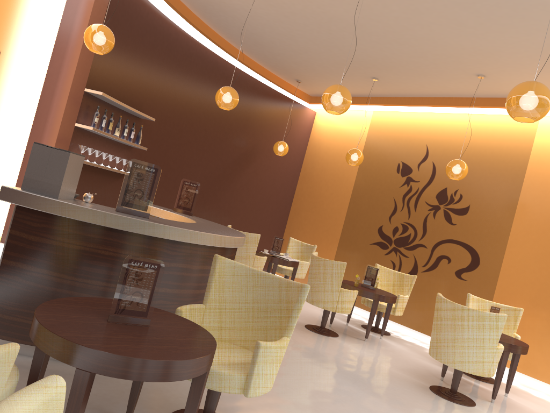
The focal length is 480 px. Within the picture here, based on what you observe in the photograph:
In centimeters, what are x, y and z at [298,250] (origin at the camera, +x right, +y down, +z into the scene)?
(47, 87, 933)

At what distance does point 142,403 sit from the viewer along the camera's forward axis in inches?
120

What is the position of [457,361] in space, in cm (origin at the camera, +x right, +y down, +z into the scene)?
(183, 156, 479)

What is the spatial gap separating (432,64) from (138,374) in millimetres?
6163

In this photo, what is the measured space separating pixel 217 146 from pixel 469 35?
469cm

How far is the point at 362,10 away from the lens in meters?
5.69

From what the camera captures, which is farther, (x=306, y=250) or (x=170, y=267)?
(x=306, y=250)

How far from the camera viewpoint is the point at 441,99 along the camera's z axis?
802 cm

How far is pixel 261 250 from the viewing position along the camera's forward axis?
28.0 feet

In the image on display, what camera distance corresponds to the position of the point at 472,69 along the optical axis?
21.4 feet

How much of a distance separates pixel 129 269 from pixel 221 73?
22.0 ft

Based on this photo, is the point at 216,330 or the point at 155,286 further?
the point at 216,330

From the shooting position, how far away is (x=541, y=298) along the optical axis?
6.79m

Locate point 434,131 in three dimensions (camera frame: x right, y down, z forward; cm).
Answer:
(283, -133, 848)

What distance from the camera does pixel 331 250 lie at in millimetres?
9557

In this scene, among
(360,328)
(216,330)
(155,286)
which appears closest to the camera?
(155,286)

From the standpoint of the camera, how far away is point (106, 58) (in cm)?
613

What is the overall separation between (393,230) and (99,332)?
7.17 metres

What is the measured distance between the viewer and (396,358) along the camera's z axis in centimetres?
606

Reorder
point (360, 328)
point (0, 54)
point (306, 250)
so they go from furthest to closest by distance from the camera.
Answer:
1. point (306, 250)
2. point (360, 328)
3. point (0, 54)

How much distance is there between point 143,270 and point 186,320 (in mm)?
491

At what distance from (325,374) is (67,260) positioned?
8.84 feet

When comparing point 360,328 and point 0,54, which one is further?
point 360,328
